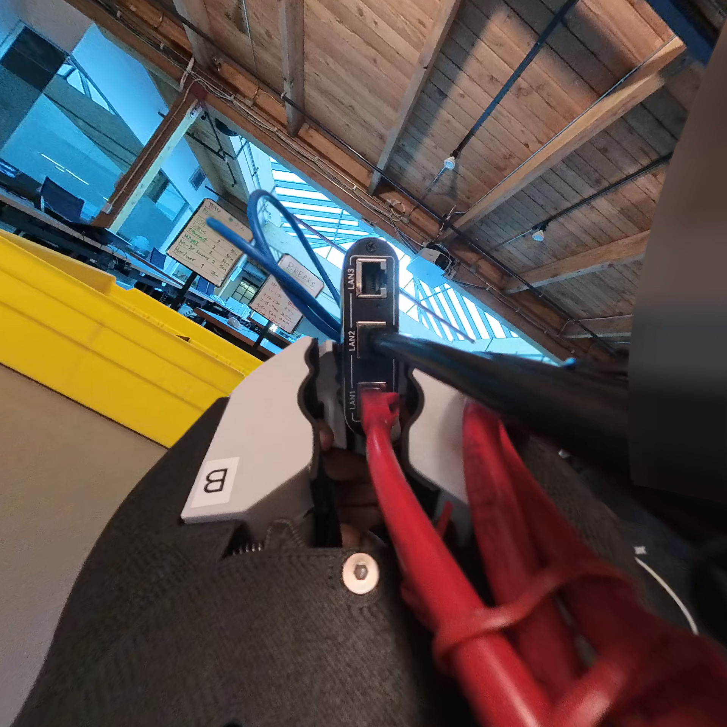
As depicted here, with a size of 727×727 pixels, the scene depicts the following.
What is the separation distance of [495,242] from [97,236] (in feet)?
13.66

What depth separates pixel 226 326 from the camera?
5.594 ft

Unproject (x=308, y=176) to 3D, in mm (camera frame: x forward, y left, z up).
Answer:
(4094, 739, 2513)

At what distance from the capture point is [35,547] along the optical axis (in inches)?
6.04

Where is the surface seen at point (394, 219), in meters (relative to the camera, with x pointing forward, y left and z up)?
(4.310, -0.436, 2.036)

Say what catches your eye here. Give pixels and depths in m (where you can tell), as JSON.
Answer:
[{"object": "desk", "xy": [58, 452], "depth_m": 0.221}, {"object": "red cord", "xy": [394, 472]}, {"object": "black cord", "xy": [492, 378]}, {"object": "yellow bin", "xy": [98, 327], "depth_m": 0.285}, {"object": "blue cord", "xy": [261, 233]}, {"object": "switch", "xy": [372, 314], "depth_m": 0.122}]

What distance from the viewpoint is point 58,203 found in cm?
294.5

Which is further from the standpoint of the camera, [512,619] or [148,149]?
[148,149]

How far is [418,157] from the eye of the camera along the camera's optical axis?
349.1 centimetres

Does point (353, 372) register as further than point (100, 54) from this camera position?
No

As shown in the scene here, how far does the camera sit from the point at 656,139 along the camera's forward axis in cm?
217.0

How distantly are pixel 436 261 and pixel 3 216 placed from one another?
3.54m

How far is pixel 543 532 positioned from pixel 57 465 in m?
0.29

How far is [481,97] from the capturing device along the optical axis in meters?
2.54

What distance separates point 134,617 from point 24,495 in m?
0.21

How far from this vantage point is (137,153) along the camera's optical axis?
186.98 inches

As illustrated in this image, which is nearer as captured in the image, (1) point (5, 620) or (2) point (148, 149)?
(1) point (5, 620)

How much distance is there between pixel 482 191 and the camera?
341.8 centimetres
